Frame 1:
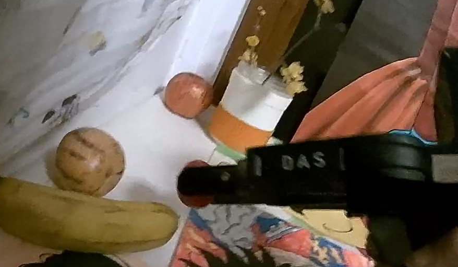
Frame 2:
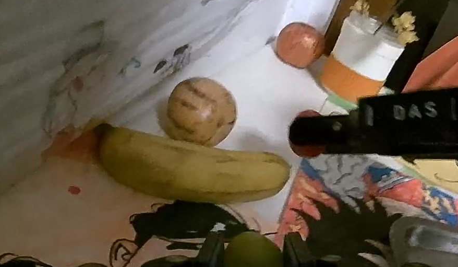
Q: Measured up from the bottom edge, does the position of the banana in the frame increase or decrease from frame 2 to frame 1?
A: Decrease
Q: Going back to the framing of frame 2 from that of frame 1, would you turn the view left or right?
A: Left
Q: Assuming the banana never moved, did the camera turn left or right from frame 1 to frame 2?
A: Left
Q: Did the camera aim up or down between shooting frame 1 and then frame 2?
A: Down
